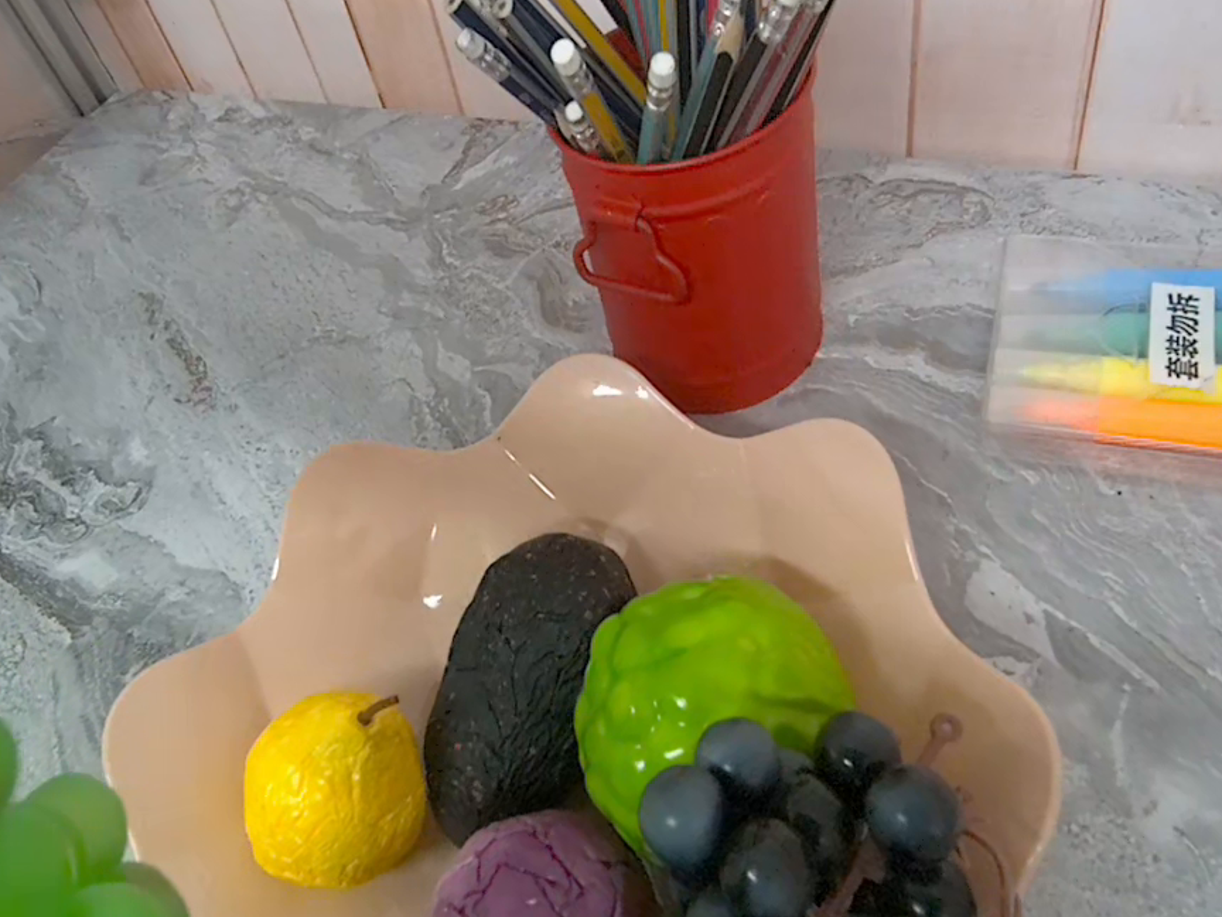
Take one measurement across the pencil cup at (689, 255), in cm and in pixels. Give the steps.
Real size ≈ 9.0 cm
Edge pixels: (578, 273), (818, 235)
Size in the image = sqrt((818 - 578)^2 + (273 - 235)^2) = 243 px
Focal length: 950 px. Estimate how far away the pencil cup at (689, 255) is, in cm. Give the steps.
Distance from the camera = focal length * real size / size in the image = 950 * 9.0 / 243 = 35.2 cm
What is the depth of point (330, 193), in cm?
56.5
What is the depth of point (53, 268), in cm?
58.8
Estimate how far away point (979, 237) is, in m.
0.415
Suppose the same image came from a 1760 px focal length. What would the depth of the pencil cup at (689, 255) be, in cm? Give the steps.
Distance from the camera = focal length * real size / size in the image = 1760 * 9.0 / 243 = 65.2 cm
